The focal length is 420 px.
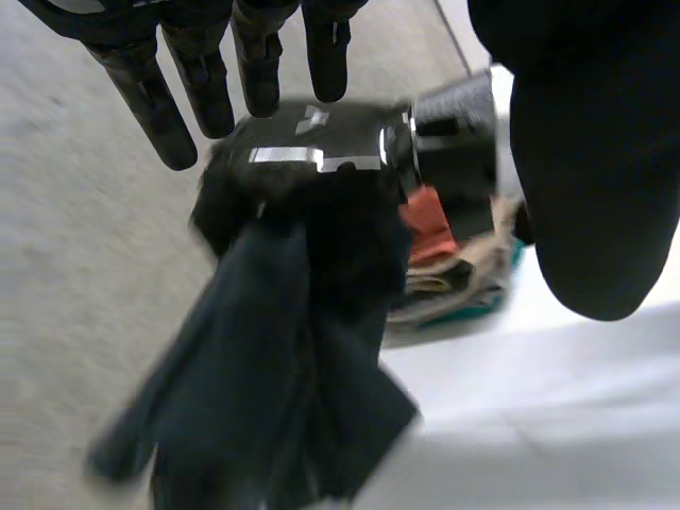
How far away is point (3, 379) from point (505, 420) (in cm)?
58.0

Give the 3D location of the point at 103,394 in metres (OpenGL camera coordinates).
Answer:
(-0.333, -0.191, -0.580)

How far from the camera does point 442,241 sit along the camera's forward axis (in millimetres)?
529

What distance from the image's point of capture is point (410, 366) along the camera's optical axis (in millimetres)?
577

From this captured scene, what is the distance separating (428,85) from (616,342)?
170.3 cm

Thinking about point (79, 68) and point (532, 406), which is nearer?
point (532, 406)

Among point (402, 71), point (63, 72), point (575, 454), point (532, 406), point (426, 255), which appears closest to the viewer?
point (575, 454)

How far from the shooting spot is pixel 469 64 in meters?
2.370

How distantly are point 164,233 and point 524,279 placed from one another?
1.941 feet

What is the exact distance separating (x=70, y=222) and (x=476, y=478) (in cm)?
62.5

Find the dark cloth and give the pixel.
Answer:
(266, 393)

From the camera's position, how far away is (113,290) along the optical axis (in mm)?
630

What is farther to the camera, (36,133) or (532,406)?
(36,133)

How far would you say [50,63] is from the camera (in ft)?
2.158

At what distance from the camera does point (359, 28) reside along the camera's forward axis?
1.527m

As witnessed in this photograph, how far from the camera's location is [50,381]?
21.20 inches

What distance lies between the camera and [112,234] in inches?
25.70

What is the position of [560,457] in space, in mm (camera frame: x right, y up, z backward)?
(179, -162, -337)
